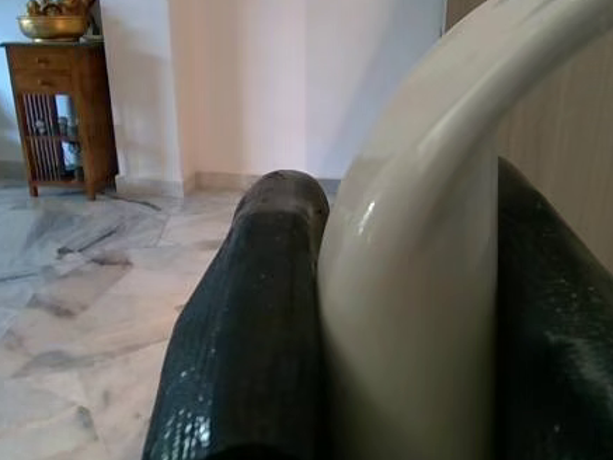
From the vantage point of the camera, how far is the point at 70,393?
1283 millimetres

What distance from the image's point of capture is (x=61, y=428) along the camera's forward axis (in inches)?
46.63

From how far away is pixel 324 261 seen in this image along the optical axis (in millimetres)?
66

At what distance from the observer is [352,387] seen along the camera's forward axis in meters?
0.064

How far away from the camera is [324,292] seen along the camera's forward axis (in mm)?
64

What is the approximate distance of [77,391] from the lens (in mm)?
1288

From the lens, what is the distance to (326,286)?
0.210 feet
